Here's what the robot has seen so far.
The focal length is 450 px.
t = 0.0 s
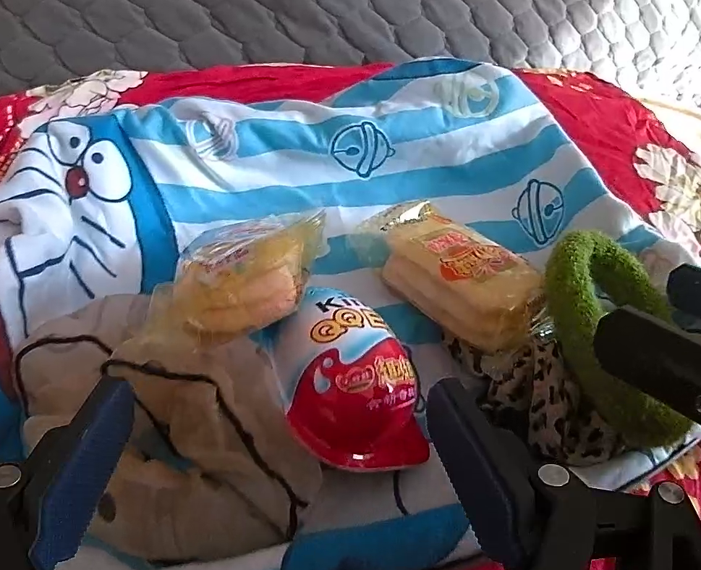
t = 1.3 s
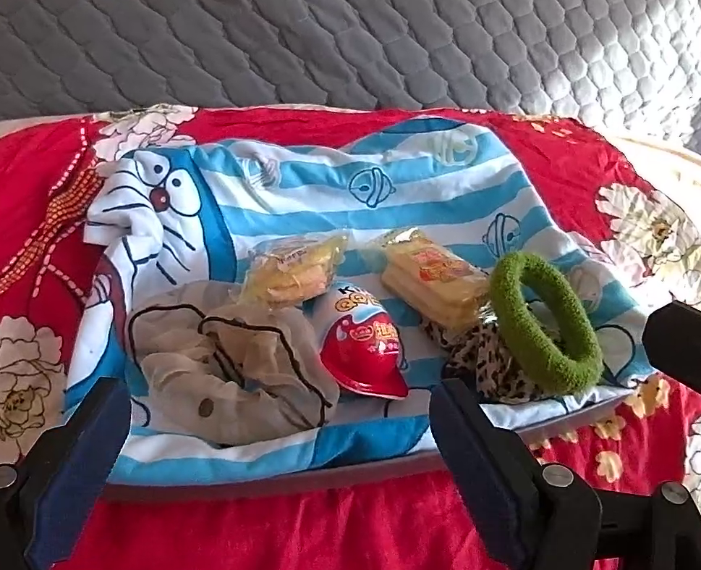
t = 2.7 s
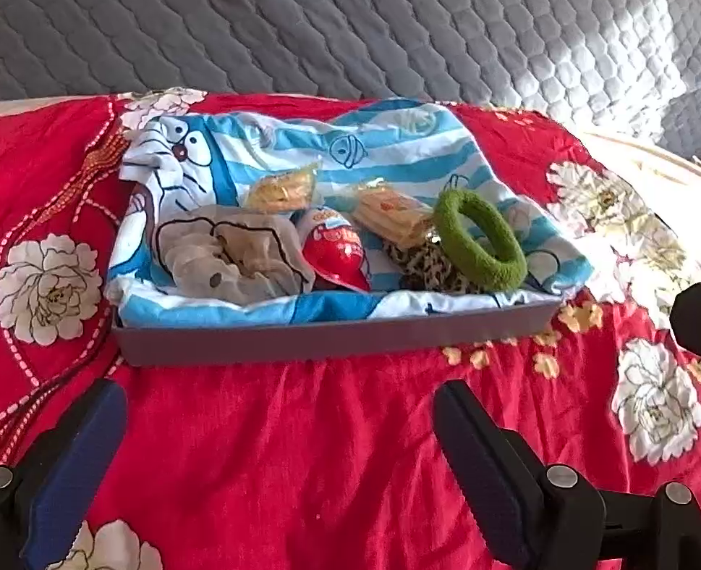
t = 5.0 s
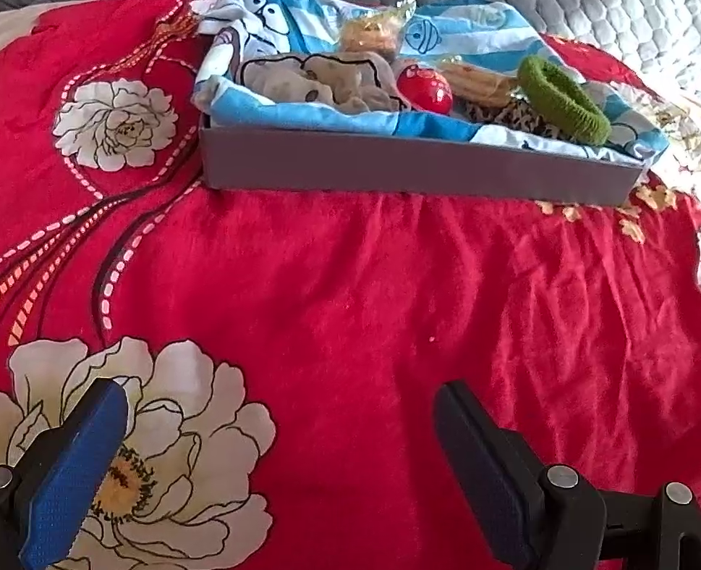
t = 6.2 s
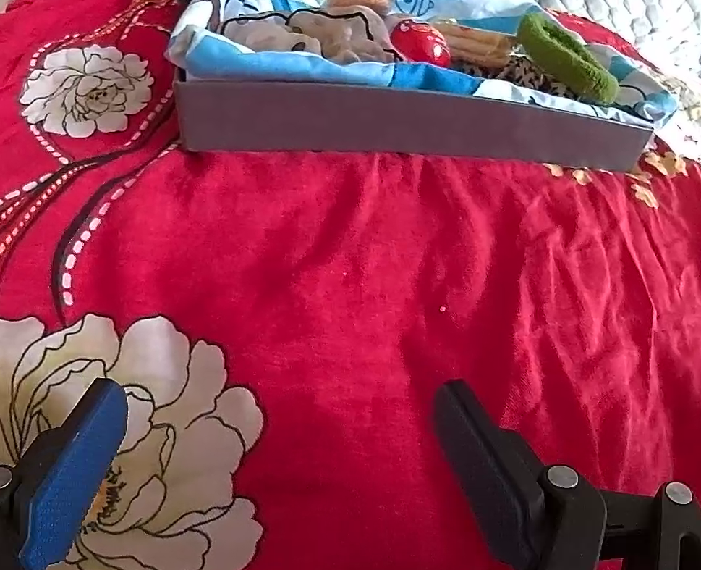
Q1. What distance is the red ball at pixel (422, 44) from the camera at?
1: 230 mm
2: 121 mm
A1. 1

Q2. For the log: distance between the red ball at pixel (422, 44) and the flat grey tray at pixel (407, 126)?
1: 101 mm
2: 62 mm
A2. 2

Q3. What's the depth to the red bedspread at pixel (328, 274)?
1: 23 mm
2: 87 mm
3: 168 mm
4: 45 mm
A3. 3

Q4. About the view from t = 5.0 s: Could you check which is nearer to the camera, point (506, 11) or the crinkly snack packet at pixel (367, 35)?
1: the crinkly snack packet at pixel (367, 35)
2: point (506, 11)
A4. 1

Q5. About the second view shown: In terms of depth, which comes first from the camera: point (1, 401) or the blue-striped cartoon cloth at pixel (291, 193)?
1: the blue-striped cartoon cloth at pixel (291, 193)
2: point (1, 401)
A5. 2

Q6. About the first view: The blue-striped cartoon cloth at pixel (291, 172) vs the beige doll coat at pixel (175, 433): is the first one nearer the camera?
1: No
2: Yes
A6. 1

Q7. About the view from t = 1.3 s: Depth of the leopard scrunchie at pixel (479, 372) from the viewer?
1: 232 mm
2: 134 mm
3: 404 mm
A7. 1

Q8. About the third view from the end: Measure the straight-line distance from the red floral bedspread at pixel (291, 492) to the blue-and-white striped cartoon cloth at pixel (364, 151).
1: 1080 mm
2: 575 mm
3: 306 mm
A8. 3

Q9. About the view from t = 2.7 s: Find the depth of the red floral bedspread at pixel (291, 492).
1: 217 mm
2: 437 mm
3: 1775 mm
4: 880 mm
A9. 1

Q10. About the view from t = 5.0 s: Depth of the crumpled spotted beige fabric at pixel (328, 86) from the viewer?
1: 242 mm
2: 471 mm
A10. 1

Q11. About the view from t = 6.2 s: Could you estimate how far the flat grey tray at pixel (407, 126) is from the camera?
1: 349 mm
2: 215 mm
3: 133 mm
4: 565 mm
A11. 2

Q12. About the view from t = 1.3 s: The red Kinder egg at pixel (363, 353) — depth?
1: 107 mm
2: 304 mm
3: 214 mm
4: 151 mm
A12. 3

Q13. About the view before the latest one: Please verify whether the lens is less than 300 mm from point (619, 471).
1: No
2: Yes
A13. 2

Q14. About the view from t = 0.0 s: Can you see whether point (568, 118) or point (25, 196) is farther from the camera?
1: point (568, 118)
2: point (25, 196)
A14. 1

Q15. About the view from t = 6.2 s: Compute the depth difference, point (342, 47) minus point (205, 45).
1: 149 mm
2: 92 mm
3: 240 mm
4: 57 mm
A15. 4

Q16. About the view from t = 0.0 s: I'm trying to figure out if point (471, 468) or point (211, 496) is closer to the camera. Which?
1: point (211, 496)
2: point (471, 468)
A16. 2

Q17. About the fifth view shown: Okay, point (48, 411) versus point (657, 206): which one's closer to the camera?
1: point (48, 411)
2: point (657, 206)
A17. 1

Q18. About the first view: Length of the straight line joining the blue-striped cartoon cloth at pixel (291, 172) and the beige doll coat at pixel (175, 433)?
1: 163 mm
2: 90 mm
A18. 1

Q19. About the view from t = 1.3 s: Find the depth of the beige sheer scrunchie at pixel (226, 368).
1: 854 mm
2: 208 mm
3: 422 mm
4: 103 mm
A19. 2

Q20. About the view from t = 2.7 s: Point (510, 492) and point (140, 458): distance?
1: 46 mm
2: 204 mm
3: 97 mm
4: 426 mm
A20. 2

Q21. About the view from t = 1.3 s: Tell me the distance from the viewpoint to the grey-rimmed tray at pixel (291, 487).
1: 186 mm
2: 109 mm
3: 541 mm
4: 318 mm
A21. 1

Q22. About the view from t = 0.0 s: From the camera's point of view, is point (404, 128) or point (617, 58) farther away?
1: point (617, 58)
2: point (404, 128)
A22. 1

